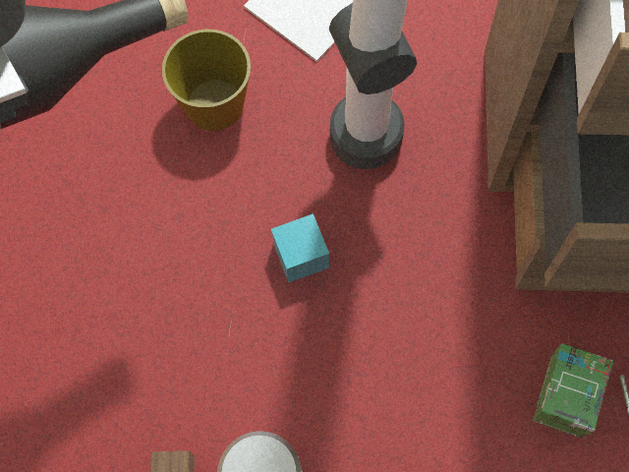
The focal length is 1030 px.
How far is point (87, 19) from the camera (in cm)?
69.5
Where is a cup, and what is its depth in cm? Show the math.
Pixel: (208, 77)
Edges: (182, 37), (240, 114)
Size in pixels = sqrt((240 - 182)^2 + (114 - 37)^2) = 96 px
Actual size ≈ 9.3 cm
Depth = focal length * actual size / size in pixels = 1030 * 9.3 / 96 = 99.8 cm
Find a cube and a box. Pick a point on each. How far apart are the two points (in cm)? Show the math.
Cube: at (301, 248), depth ≈ 94.6 cm
Box: at (573, 390), depth ≈ 89.1 cm
Offset in the image plane ≈ 26.7 cm
Depth offset = 94.6 - 89.1 = 5.5 cm
Distance = sqrt(offset in the image plane^2 + depth offset^2) = sqrt(26.7^2 + 5.5^2) = 27.3 cm
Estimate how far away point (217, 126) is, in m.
1.02
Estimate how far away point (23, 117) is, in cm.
68.4
